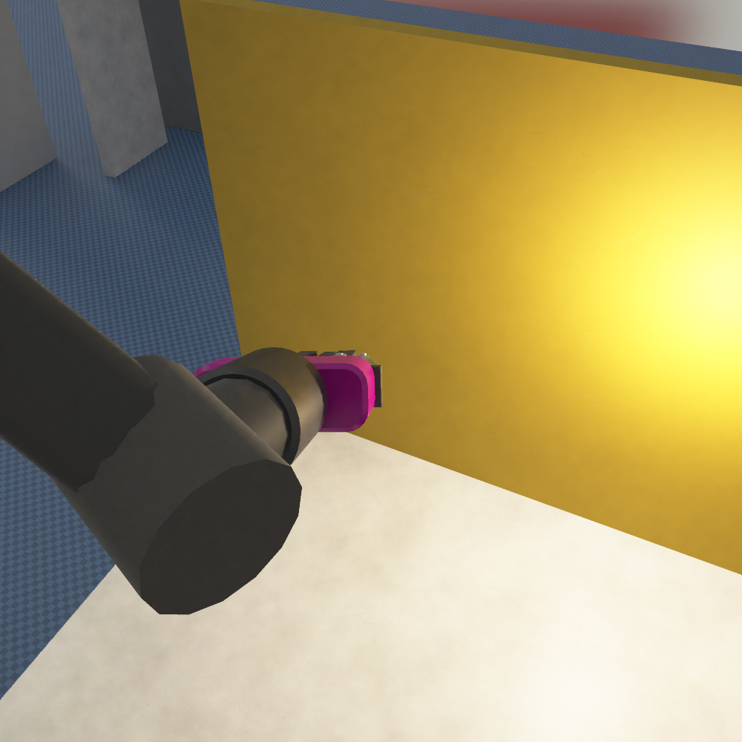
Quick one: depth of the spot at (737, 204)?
The spot at (737, 204) sits about 56.1 cm away.

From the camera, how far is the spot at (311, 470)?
The depth is 90.9 cm.

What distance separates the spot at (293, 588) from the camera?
I'd say 79.3 cm.

